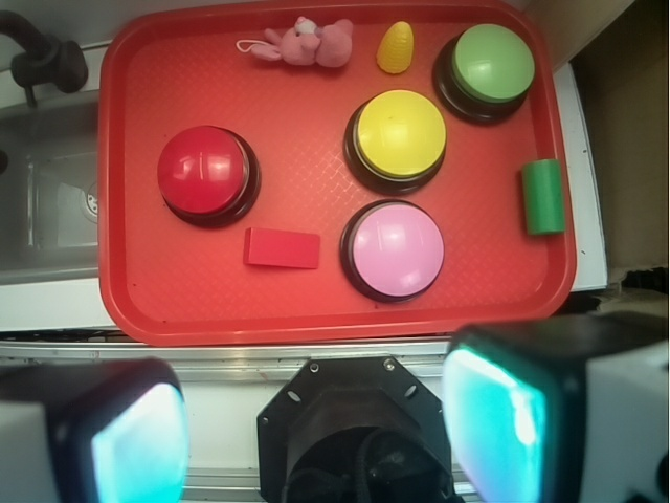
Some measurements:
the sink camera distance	317 millimetres.
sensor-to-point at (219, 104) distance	318 millimetres.
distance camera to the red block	300 millimetres.
